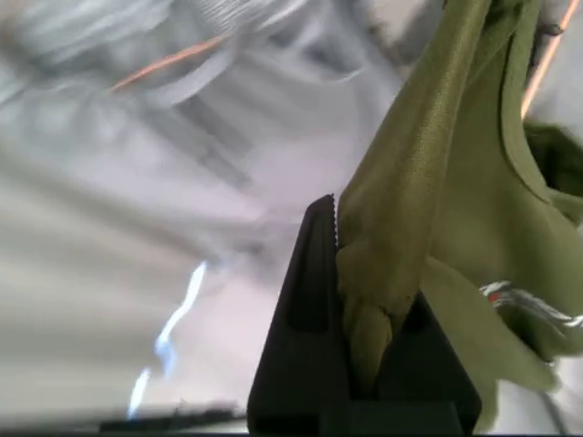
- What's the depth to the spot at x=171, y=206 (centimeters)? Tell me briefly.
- Seen from the camera, the spot at x=171, y=206 lies at a depth of 59.5 cm.
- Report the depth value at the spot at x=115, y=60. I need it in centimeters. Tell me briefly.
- The camera is separated from the spot at x=115, y=60 by 40.9 cm.
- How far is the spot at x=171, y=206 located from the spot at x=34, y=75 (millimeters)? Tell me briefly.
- As the crow flies, the spot at x=171, y=206 to the spot at x=34, y=75 is 244 mm.
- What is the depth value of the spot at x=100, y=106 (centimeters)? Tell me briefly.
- The spot at x=100, y=106 is at a depth of 43.7 cm.
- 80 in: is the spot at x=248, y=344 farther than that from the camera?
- no
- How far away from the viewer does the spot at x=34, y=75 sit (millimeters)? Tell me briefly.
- The spot at x=34, y=75 has a depth from the camera of 404 mm.
